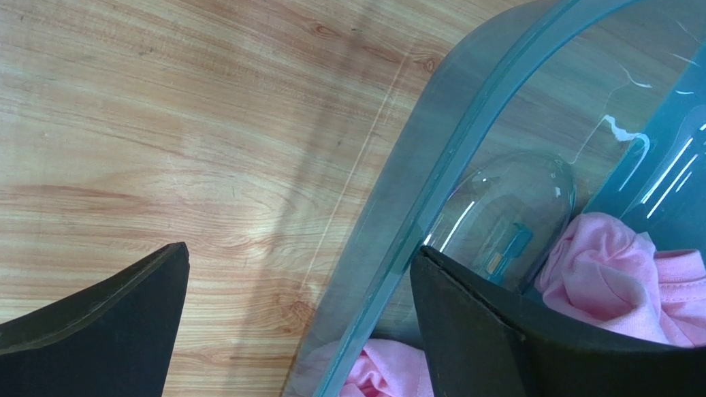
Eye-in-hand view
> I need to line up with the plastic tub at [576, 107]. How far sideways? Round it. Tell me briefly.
Estimate: 0.15 metres to the right.
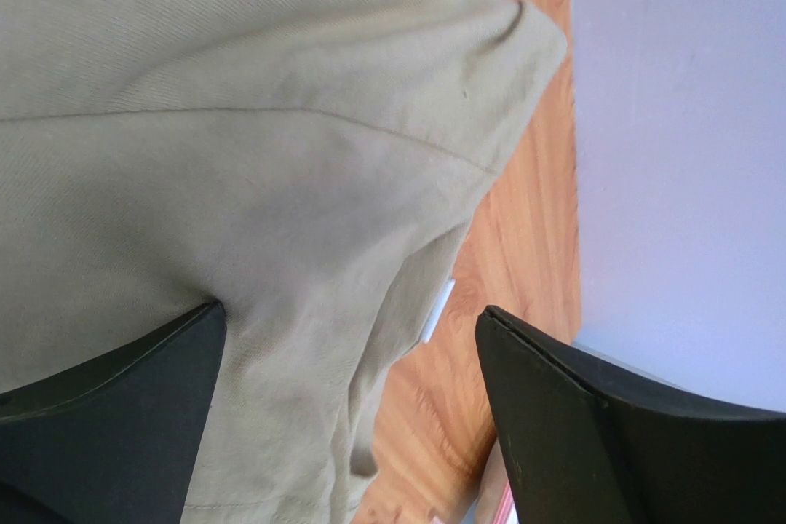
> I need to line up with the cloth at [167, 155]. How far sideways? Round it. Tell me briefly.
Estimate: 0.05 metres to the left.
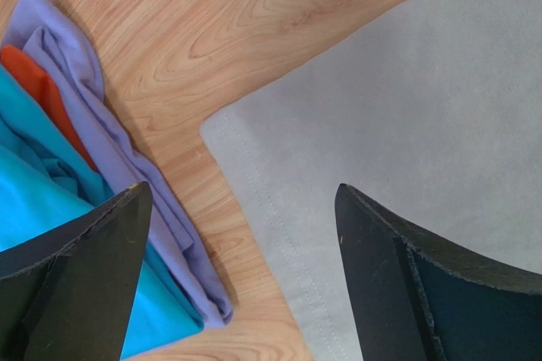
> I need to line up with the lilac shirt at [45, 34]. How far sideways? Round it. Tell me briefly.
Estimate: 0.13 metres to the left.
